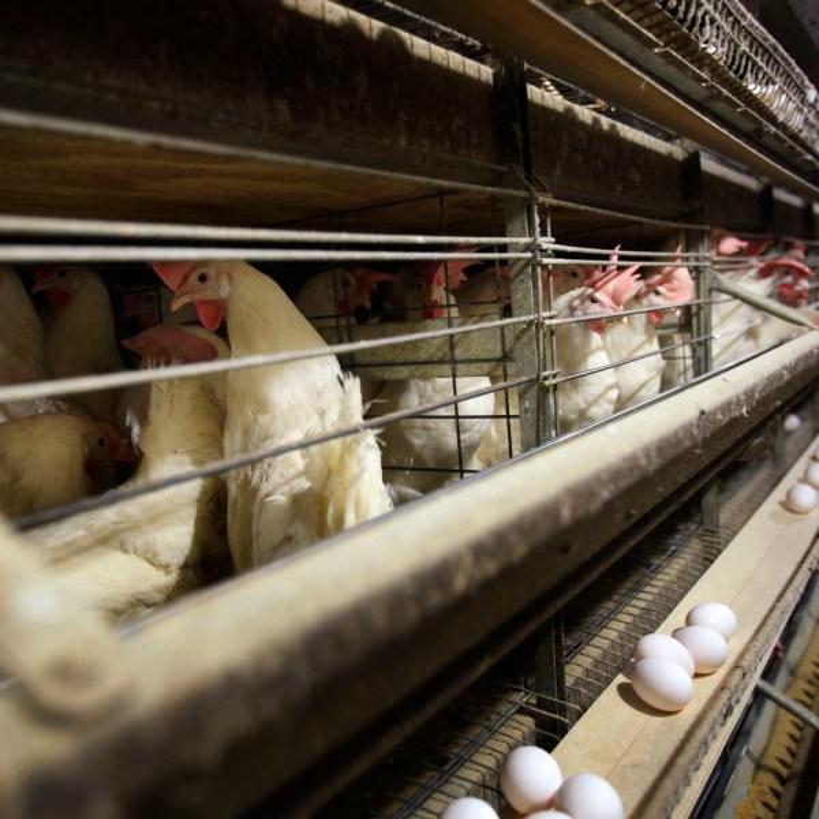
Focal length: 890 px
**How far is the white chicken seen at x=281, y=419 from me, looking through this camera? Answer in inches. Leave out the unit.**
30.0

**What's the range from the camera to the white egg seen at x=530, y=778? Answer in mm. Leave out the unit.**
679

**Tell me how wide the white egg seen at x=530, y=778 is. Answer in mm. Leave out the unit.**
45

